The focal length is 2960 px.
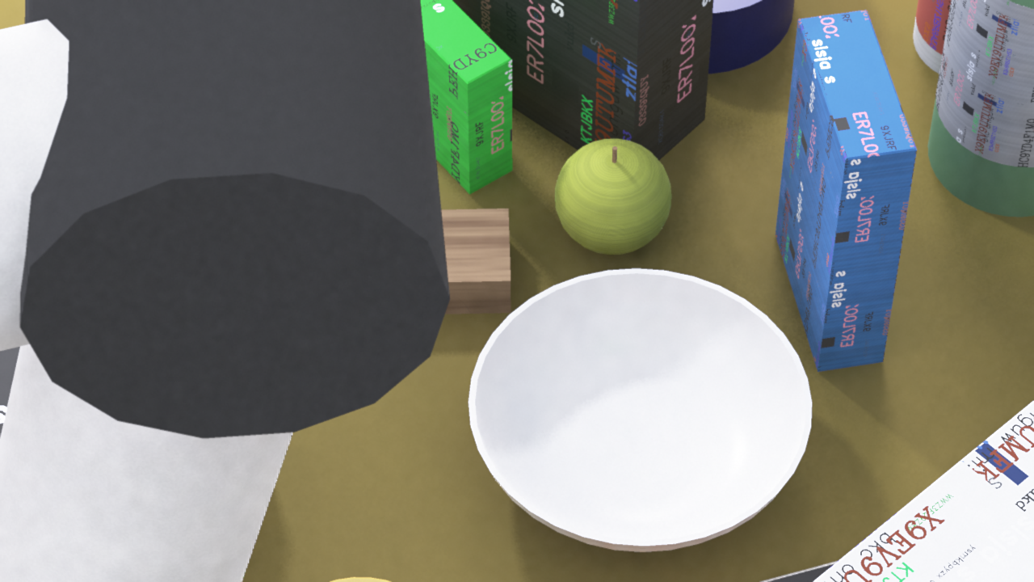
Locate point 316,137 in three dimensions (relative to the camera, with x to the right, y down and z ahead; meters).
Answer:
(-0.048, -0.037, 0.708)

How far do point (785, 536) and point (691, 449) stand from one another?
66mm

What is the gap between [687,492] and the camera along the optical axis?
144.4 cm

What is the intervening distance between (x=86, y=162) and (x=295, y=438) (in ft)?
2.52

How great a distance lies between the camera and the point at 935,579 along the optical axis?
1.07 meters

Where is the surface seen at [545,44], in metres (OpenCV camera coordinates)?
(0.015, -0.129, 1.544)

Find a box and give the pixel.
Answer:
[843, 189]

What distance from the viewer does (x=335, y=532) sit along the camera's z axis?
143.5 cm

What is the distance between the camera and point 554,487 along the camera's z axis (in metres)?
1.44

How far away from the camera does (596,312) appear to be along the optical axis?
4.886 ft

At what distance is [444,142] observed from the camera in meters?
1.56

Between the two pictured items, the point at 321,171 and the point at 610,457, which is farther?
the point at 610,457

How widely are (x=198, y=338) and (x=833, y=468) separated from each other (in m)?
0.76

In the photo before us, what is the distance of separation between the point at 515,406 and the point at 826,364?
0.16 meters

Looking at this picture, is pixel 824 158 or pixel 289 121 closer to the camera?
pixel 289 121

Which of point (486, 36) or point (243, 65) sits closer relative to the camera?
point (243, 65)

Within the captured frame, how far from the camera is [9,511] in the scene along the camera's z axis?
86.3 centimetres

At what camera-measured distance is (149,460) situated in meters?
0.81
